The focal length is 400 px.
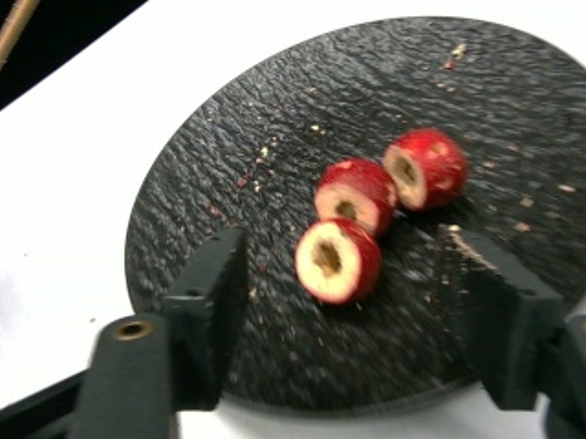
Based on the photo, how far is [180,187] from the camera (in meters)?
0.209

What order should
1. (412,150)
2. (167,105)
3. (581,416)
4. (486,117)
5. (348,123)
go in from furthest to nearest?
(167,105) → (348,123) → (486,117) → (412,150) → (581,416)

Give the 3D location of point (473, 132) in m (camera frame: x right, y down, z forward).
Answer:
(0.077, -0.037, 0.165)

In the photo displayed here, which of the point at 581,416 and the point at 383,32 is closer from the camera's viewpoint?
the point at 581,416

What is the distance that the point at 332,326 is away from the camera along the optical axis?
0.450 ft

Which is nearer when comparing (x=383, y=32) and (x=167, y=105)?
(x=383, y=32)

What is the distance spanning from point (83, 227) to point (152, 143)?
0.237ft

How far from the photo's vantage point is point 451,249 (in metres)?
0.089

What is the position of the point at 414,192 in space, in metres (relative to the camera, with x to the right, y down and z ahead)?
(0.044, -0.010, 0.141)

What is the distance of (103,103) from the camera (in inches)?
13.80

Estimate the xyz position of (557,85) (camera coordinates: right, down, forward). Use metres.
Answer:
(0.105, -0.053, 0.152)

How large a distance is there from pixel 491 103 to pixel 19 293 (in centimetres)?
27.1

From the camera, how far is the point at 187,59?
0.340 meters

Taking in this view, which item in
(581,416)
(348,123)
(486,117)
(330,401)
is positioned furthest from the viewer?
(348,123)

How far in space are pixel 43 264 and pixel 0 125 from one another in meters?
0.256

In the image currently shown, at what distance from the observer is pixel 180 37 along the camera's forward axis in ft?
1.233

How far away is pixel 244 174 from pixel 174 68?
7.21 inches

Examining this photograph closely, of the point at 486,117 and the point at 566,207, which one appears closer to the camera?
the point at 566,207

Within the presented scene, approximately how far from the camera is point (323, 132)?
205mm

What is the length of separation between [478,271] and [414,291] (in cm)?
5.8

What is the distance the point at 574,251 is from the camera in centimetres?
11.5

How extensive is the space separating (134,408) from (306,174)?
15.2 cm

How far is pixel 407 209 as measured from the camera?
0.160m
